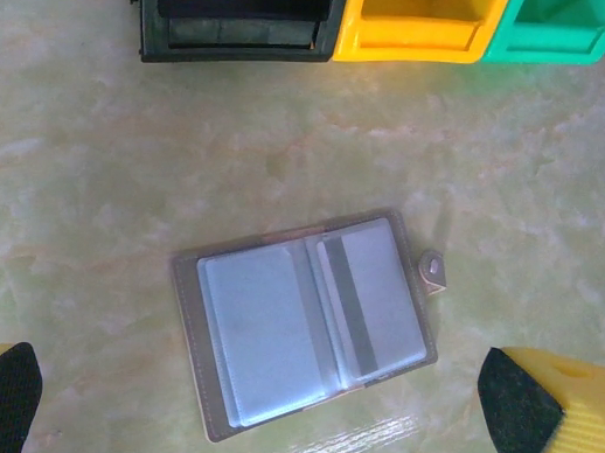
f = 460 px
If we only count the gripper's forward direction, how far is the card holder at pixel (303, 316) from the fingertips, in m? Leave out the unit.
0.136
What lateral offset separates the card holder at pixel (303, 316) from the gripper's fingertips, in m? Leave out the unit. Positive means right.
+0.025
